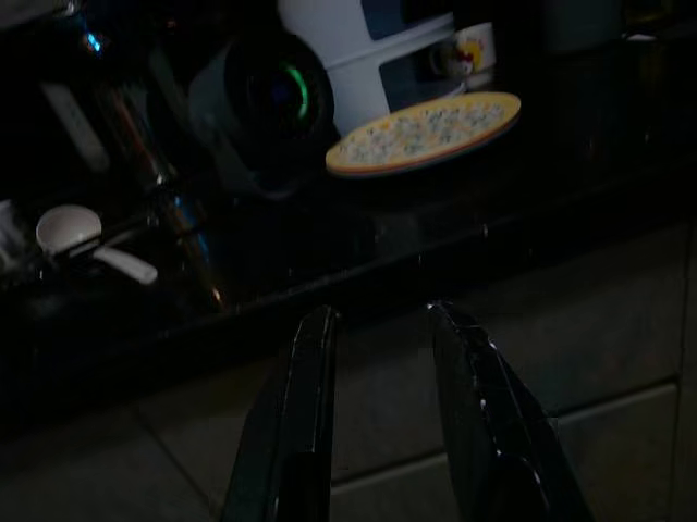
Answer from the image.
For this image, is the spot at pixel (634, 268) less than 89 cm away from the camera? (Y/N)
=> Y
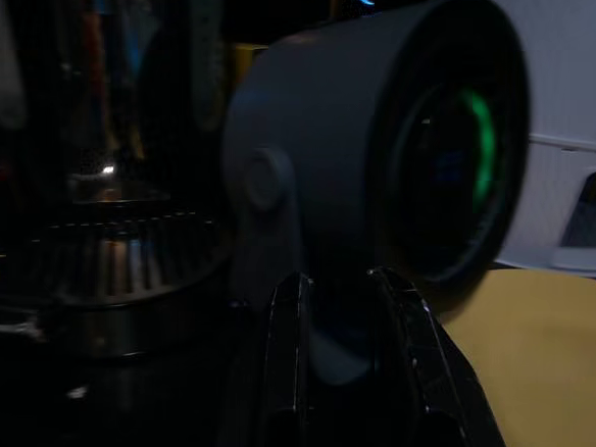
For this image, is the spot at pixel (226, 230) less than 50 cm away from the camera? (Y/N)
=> Y
